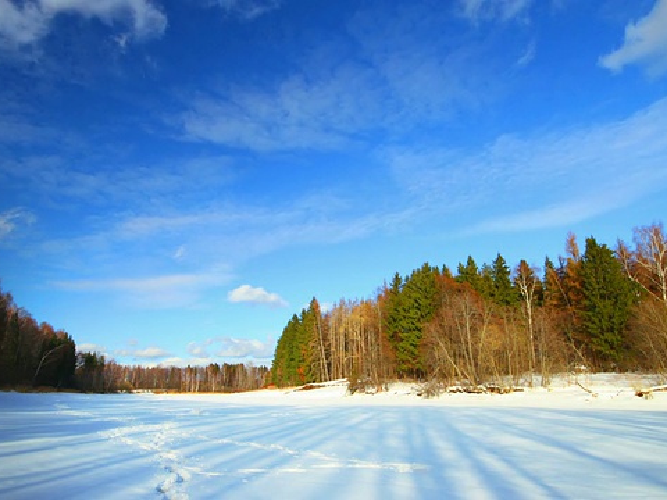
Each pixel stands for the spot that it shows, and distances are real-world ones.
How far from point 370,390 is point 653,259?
2279cm

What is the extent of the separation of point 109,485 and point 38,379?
6107cm

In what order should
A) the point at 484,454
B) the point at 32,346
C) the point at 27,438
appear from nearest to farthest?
the point at 484,454 < the point at 27,438 < the point at 32,346

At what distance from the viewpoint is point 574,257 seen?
140ft

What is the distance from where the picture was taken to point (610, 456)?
250 inches

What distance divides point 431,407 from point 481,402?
5.36 m

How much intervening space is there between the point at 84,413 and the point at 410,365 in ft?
104

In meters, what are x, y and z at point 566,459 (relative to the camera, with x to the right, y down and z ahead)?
(3.17, 2.86, 6.22)

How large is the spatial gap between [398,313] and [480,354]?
17024 mm

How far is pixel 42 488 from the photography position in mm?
4377

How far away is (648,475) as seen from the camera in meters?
5.06

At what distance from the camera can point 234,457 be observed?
21.9 ft

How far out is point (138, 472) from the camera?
5.43 meters

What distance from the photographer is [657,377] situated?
2506cm

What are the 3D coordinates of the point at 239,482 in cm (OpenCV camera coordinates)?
(-105, 260, 493)

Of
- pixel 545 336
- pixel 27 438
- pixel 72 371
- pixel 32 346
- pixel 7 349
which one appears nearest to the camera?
pixel 27 438

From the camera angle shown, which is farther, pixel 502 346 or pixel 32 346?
pixel 32 346

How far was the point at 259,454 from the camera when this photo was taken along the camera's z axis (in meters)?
6.93

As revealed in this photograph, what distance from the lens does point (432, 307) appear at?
43113 mm

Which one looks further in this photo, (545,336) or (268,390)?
(268,390)

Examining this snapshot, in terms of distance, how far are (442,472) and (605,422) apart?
7.96 metres

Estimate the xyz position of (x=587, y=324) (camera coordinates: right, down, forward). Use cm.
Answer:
(1904, 561, 3438)

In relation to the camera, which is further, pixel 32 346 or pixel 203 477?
pixel 32 346
